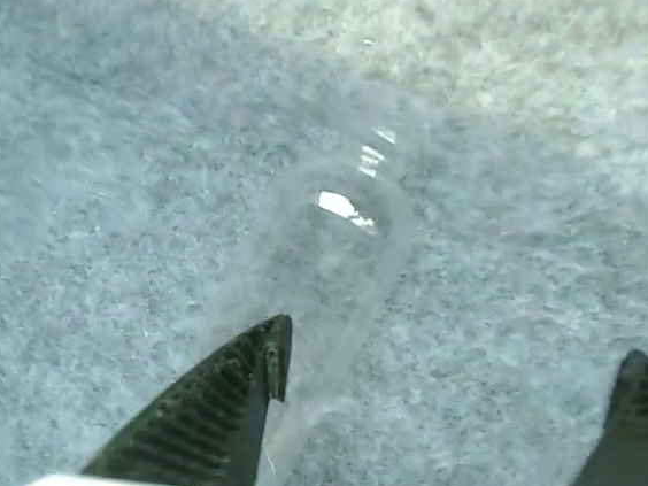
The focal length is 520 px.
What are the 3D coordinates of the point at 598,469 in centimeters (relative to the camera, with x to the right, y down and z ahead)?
(4.2, 3.5, 7.9)

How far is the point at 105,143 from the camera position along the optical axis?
7.08 inches

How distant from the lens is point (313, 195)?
161 millimetres

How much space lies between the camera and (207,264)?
0.564ft

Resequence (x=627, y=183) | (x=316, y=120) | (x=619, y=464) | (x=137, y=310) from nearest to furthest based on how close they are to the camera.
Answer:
1. (x=619, y=464)
2. (x=627, y=183)
3. (x=316, y=120)
4. (x=137, y=310)

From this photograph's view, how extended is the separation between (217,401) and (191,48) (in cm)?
11.9

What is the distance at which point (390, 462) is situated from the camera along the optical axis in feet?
0.520

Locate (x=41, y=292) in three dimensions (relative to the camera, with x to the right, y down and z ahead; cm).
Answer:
(-10.1, 1.8, 19.0)

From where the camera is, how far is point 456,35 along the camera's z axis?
0.147 metres

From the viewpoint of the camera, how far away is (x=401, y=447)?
157mm

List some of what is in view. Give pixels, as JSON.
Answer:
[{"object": "clear bottle", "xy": [340, 248]}]

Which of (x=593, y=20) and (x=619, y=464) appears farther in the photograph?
(x=593, y=20)

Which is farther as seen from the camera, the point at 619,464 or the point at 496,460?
the point at 496,460

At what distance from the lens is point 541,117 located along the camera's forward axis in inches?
5.60

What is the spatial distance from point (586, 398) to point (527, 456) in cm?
2.4

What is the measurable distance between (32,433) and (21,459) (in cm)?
1.1

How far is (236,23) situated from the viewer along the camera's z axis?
165 millimetres
